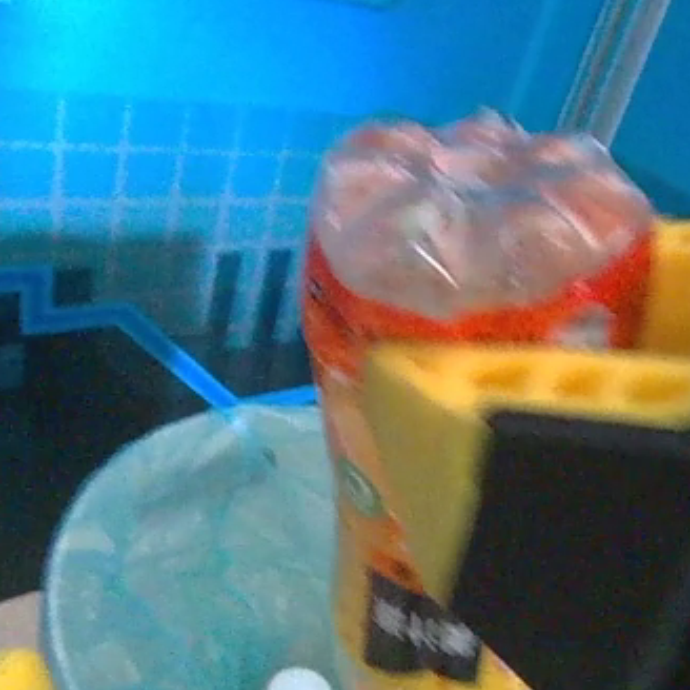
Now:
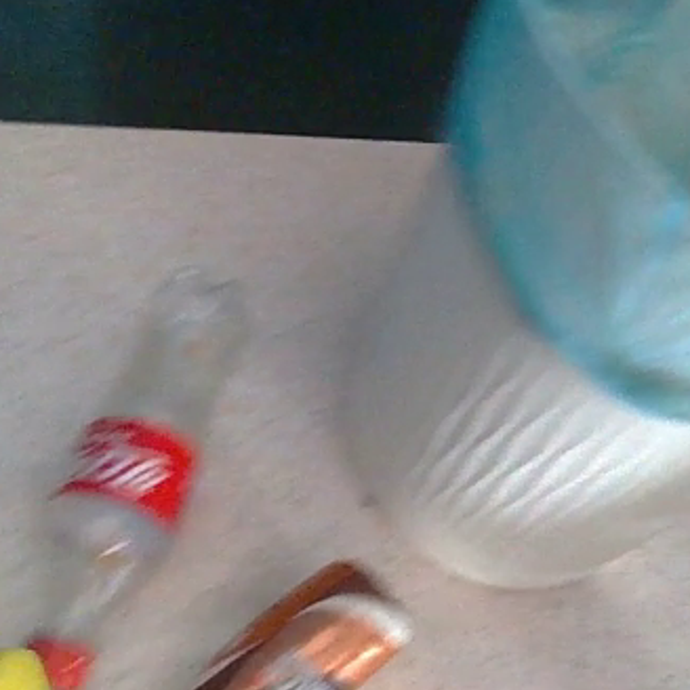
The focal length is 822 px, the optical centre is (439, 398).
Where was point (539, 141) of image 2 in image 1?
out of view
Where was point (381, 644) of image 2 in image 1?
out of view
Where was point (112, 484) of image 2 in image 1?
out of view
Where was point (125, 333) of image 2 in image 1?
out of view
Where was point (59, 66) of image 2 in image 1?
out of view
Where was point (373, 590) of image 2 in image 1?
out of view
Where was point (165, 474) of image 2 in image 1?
out of view
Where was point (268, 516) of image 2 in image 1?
out of view
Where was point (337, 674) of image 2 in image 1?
out of view
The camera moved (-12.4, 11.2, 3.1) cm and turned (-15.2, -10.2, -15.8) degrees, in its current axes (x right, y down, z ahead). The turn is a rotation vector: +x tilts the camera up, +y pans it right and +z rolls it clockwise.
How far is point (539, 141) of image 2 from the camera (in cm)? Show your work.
Match in image 1: out of view, so can't triangulate
Depth ≈ 28.8 cm
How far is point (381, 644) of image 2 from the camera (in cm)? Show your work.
Match in image 1: out of view, so can't triangulate
Depth ≈ 40.1 cm
